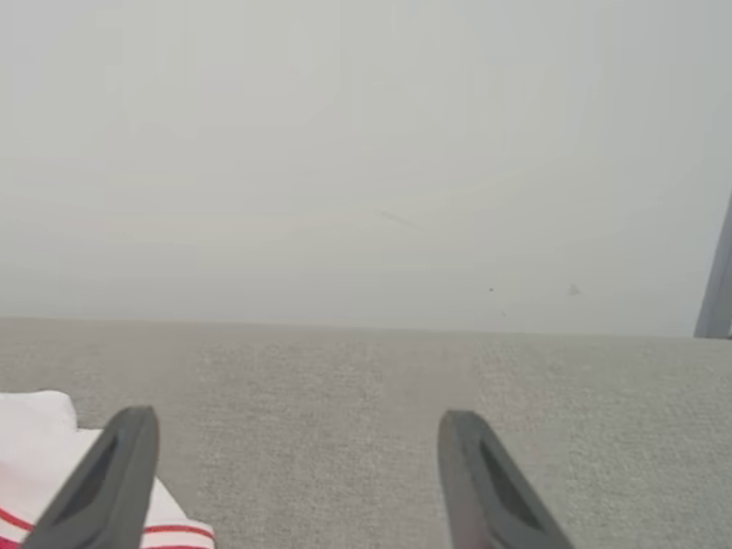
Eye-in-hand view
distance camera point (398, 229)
23.1 in or so.
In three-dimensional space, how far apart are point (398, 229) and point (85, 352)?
Looks like 10.6 in.
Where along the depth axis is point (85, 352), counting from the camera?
16.5 in.
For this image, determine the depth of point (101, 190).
Maybe 22.6 in.
